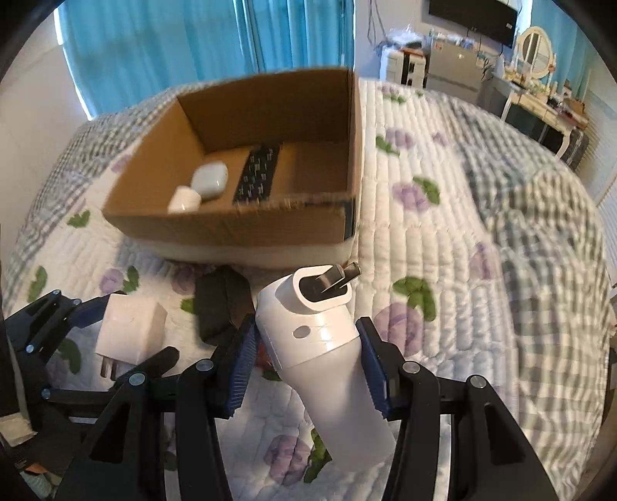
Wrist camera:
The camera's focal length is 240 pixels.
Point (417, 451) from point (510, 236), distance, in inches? 10.3 inches
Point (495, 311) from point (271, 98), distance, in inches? 12.4 inches
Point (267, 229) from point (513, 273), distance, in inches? 8.3 inches
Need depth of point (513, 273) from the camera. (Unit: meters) 0.153 meters
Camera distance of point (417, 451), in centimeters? 4.0 centimeters
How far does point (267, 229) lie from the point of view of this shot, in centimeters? 14.6 centimeters
